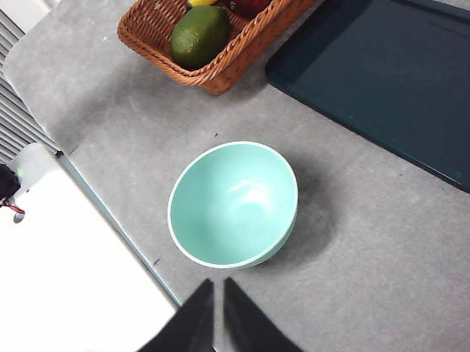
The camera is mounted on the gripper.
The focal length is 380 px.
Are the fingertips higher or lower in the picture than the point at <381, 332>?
Higher
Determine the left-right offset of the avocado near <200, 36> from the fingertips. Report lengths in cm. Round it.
2 cm to the left
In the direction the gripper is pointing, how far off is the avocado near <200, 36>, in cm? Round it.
36 cm
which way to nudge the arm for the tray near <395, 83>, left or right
Right
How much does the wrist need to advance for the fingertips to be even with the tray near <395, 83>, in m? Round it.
0.28 m
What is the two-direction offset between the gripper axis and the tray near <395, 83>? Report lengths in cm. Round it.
17 cm to the right, 4 cm up
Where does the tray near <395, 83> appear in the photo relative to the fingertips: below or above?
Above
